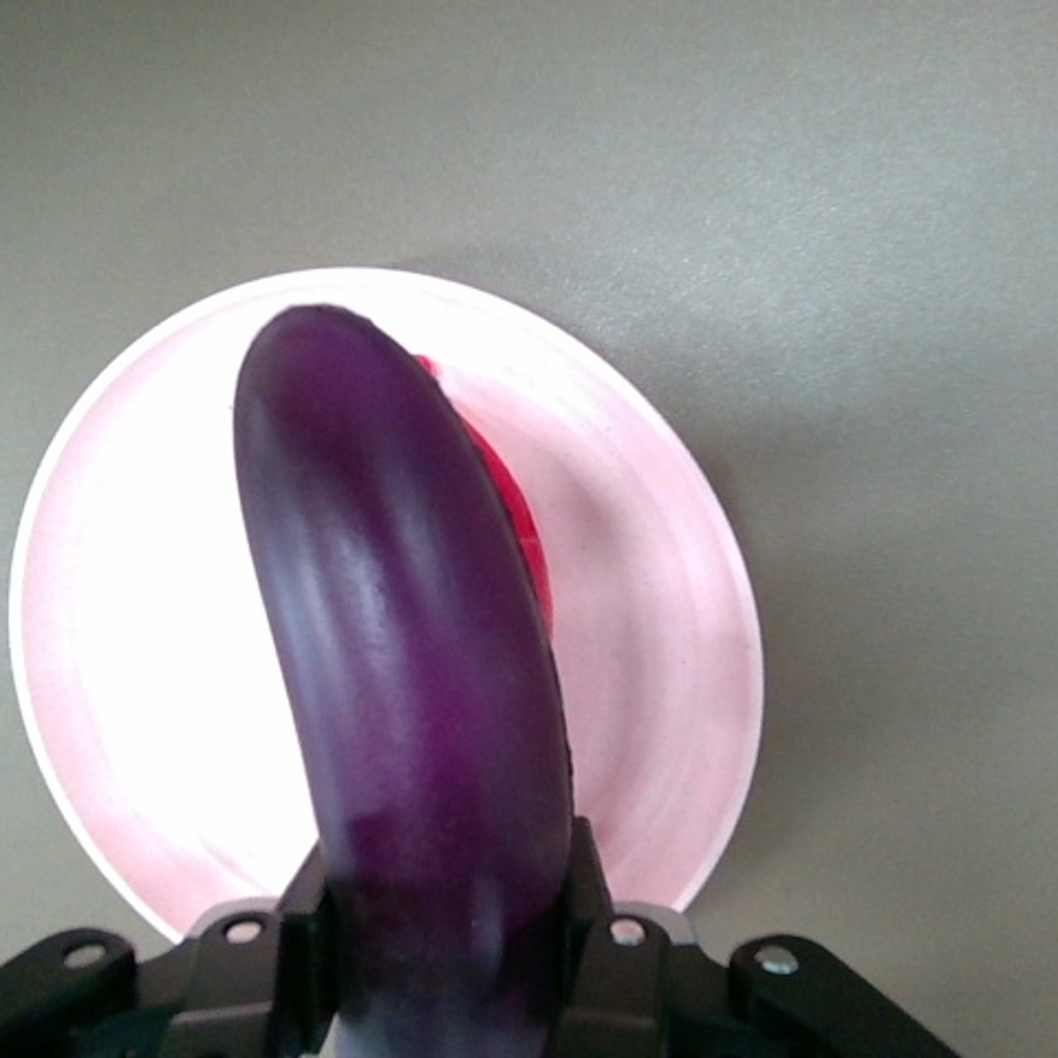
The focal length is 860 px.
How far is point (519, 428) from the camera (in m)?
0.214
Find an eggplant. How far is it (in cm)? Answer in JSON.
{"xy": [384, 549], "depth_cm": 11.8}
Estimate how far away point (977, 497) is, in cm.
20.4
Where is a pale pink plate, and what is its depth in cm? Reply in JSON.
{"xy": [159, 726], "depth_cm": 24.8}
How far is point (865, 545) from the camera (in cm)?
21.1
